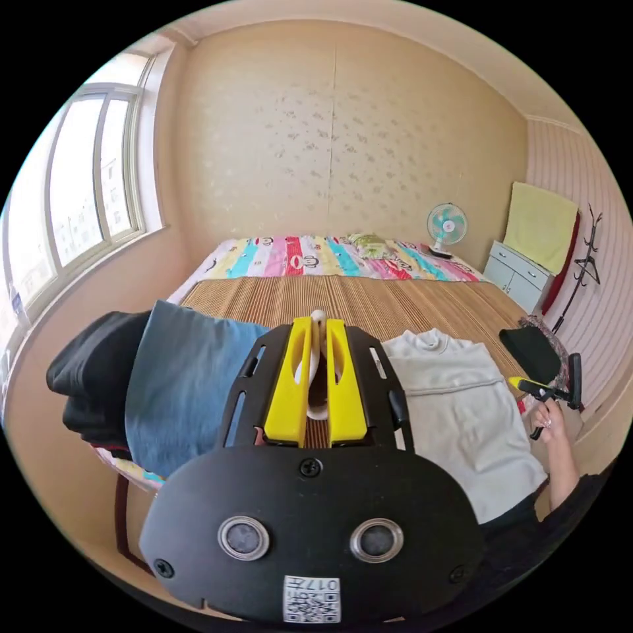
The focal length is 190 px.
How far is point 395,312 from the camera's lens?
78.0 cm

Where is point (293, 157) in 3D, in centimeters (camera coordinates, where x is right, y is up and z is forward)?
(-21.5, 137.2, 116.8)

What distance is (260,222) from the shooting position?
4.891ft

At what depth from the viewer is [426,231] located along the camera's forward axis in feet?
5.202

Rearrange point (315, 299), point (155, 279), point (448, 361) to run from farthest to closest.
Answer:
point (155, 279)
point (315, 299)
point (448, 361)

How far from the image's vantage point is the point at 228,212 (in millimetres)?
1395

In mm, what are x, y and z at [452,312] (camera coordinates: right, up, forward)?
(668, 57, 793)

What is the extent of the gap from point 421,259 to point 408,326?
0.967 metres

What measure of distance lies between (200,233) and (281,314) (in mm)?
1502

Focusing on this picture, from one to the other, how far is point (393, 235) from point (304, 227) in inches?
34.16

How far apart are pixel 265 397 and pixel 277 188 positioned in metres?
1.754

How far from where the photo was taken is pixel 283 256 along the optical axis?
1.224m

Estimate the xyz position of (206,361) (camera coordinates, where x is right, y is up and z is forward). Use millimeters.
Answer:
(-215, -71, 311)

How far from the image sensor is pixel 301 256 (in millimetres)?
1224

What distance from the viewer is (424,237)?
1.623 m

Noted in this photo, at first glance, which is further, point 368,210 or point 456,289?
point 368,210

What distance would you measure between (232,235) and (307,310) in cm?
133.6

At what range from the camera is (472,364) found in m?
0.525

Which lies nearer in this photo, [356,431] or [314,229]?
[356,431]

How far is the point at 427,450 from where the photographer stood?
33.6 centimetres

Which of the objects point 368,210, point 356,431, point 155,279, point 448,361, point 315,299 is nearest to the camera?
point 356,431

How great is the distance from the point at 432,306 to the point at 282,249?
1092 mm
